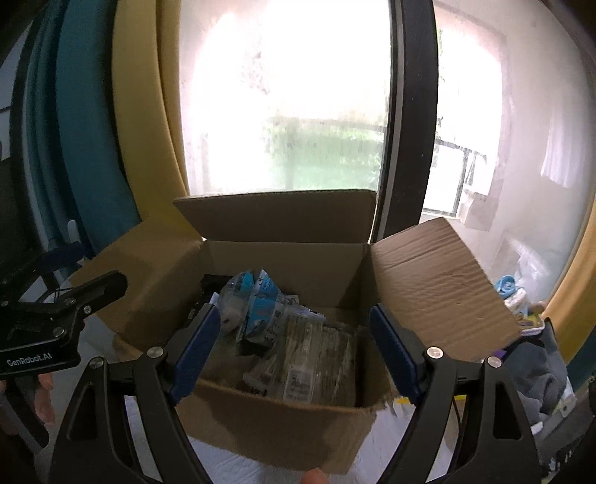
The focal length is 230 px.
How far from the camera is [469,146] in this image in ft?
1.00

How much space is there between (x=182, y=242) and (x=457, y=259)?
1.243ft

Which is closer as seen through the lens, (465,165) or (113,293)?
(113,293)

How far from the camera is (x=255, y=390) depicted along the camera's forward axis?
214mm

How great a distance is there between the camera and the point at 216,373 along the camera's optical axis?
0.24 metres

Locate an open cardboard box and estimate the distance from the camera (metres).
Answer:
(276, 432), 0.136 metres

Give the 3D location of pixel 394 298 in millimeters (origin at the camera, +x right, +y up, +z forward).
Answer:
(97, -54, 205)

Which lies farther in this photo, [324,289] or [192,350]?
[324,289]

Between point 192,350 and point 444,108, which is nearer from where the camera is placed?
point 192,350

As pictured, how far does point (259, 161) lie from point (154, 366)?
0.40 meters

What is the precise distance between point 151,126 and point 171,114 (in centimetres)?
3.3

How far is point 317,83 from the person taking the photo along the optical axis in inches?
12.76

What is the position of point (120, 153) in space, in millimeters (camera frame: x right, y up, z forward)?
(-294, 152, 281)

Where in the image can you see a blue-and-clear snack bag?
(257, 302)

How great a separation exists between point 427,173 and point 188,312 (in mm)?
444

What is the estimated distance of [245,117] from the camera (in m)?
0.36

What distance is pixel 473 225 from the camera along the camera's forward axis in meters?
0.38

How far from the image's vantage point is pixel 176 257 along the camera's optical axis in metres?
0.31

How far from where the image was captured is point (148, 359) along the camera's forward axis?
63 millimetres
